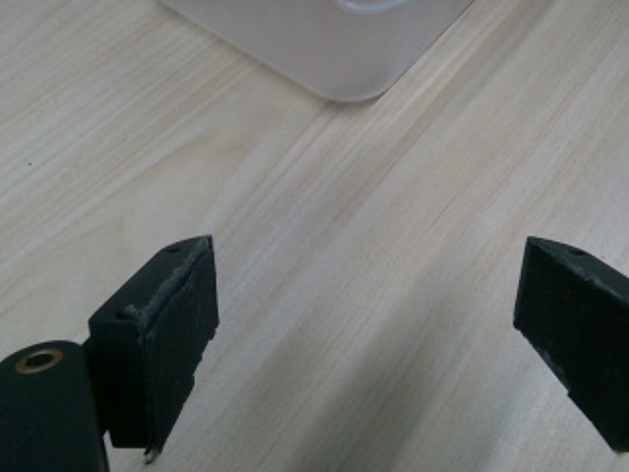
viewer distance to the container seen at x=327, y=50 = 5.6 inches.
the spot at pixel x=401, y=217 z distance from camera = 6.0 inches.
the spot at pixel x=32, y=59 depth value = 7.6 inches.
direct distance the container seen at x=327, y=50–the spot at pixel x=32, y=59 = 5.5 inches.
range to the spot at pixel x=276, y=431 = 4.9 inches.
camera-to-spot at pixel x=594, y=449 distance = 4.6 inches.
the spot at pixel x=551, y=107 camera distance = 6.7 inches.
